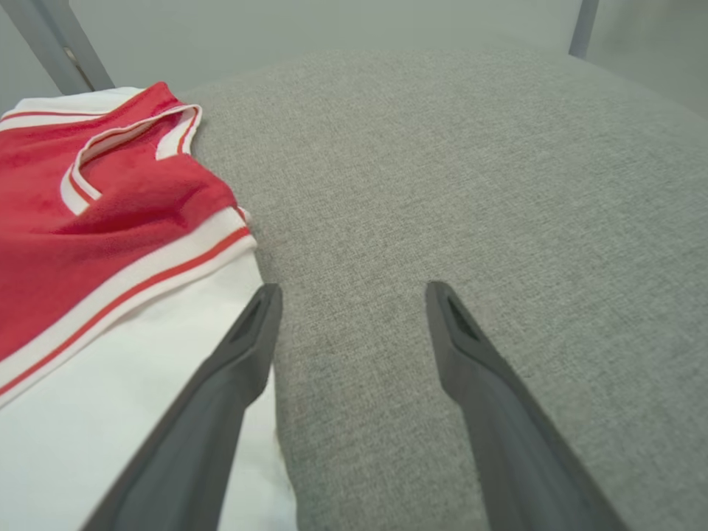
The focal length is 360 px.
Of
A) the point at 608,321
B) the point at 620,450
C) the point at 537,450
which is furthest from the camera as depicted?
the point at 608,321

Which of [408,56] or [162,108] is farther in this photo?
[408,56]

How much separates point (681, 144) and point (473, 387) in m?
0.204

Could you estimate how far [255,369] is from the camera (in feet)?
0.266

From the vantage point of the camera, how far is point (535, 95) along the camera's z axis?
233 mm

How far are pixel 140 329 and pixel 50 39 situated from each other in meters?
0.596

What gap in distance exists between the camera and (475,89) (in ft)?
0.802

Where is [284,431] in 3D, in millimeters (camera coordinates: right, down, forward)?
(-22, 53, 116)

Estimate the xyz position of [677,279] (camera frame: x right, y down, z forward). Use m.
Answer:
(0.123, 0.005, 0.140)

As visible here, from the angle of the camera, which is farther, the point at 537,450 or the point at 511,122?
the point at 511,122

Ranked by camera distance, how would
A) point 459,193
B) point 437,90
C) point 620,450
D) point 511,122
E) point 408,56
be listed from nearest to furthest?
point 620,450 < point 459,193 < point 511,122 < point 437,90 < point 408,56

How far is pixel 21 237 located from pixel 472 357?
0.163 metres

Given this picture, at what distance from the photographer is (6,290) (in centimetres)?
13.4

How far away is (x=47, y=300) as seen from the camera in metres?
0.135

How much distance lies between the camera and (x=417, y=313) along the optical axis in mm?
138

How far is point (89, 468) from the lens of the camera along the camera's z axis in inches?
4.29

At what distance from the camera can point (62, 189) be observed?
0.621 feet

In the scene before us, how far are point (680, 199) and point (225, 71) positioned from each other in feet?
2.088

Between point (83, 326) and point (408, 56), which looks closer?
point (83, 326)

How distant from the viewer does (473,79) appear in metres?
0.256

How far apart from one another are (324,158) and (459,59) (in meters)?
0.159

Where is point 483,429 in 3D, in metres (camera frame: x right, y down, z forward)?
(0.025, 0.032, 0.071)

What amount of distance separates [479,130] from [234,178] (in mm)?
141
